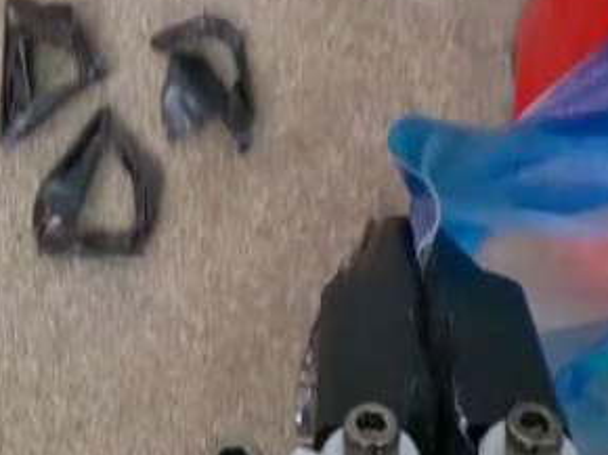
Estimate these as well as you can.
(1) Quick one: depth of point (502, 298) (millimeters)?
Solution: 112 millimetres.
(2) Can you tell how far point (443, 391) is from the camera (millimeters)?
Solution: 100 millimetres.
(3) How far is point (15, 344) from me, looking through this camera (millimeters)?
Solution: 350 millimetres.
